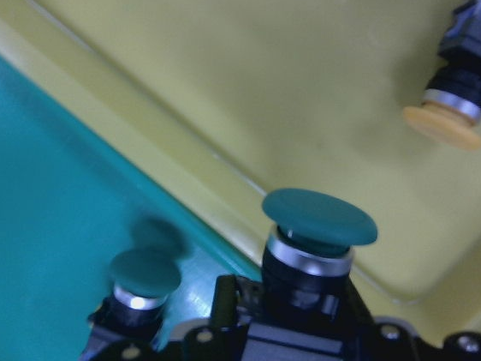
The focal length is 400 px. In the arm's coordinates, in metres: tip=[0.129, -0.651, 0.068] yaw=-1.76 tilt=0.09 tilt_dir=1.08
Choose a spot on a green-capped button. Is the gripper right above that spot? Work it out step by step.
Green-capped button: pixel (319, 223)
Where the gripper would land: (283, 299)
Offset right in the picture ≈ 0.013 m
Offset up in the picture ≈ 0.038 m
Picture right, in the arm's axes = (cos(yaw), sin(yaw)) = (cos(-1.76), sin(-1.76)) = (-0.188, -0.982)
Picture up, in the arm's axes = (-sin(yaw), cos(yaw)) = (0.982, -0.188)
Move = offset right * picture right + offset up * picture up = 0.013 * (-0.188, -0.982) + 0.038 * (0.982, -0.188) = (0.035, -0.020) m
Goal = tip + move = (0.129, -0.651) + (0.035, -0.020) = (0.164, -0.671) m
Length of the move = sqrt(0.035^2 + (-0.020)^2) = 0.040 m
Lined up (within 0.02 m)? 0.040 >= 0.02, so no
